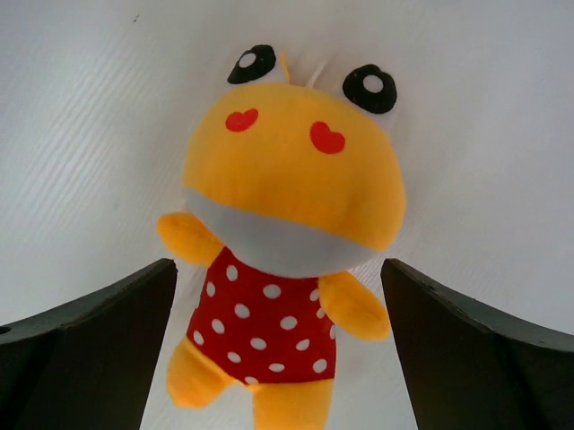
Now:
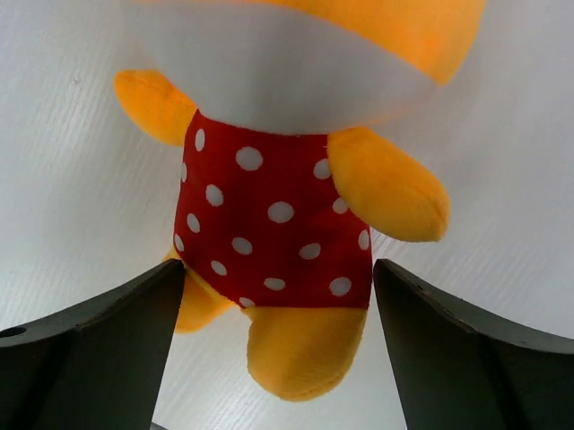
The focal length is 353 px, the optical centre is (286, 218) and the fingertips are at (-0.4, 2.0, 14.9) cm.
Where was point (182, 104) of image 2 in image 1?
[211, 241]
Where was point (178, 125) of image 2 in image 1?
[207, 255]
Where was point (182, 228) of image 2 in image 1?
[205, 328]
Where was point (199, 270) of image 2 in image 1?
[214, 358]
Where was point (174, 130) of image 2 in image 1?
[203, 258]
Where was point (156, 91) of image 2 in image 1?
[193, 232]
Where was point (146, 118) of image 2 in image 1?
[182, 250]
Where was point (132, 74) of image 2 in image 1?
[174, 218]
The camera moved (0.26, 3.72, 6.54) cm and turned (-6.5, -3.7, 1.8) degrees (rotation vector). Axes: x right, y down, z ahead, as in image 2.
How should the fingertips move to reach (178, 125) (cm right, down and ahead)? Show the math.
Match in image 1: (207, 255)
Lens distortion: small
Corrected for the turn = (207, 255) rotated by (6.5, 3.7, -1.8) degrees = (232, 217)
Parallax in y = 217 - 125 = 92 px
Pixels from centre = 217 - 218 = -1 px
Depth = (focal length * move down - pixels from centre * move ahead) / parallax = (353 * 3.72 - (-1) * 6.54) / 92 = (1313.16 - (-6.54)) / 92 = 1319.7 / 92 = 14.3 cm
Right of the camera = (x - centre x) * depth / focal length = (178 - 286) * 14.3 / 353 = -4.4 cm
Down from the camera = (y - centre y) * depth / focal length = (125 - 218) * 14.3 / 353 = -3.8 cm
From the fingertips = (right, down, depth) - fingertips = (-4.4, -3.8, 14.3) - (-0.4, 2.0, 14.9) = (-4.0, -5.8, -0.6) cm
Between the fingers? no
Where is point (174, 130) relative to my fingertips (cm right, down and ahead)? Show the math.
Match in image 1: (203, 258)
Lens distortion: small
Corrected for the turn = (203, 258) rotated by (6.5, 3.7, -1.8) degrees = (228, 220)
Parallax in y = 220 - 130 = 90 px
Pixels from centre = 220 - 218 = 2 px
Depth = (focal length * move down - pixels from centre * move ahead) / parallax = (353 * 3.72 - 2 * 6.54) / 90 = (1313.16 - 13.08) / 90 = 1300.08 / 90 = 14.4 cm
Right of the camera = (x - centre x) * depth / focal length = (174 - 286) * 14.4 / 353 = -4.6 cm
Down from the camera = (y - centre y) * depth / focal length = (130 - 218) * 14.4 / 353 = -3.6 cm
From the fingertips = (right, down, depth) - fingertips = (-4.6, -3.6, 14.4) - (-0.4, 2.0, 14.9) = (-4.2, -5.6, -0.5) cm
Between the fingers? no
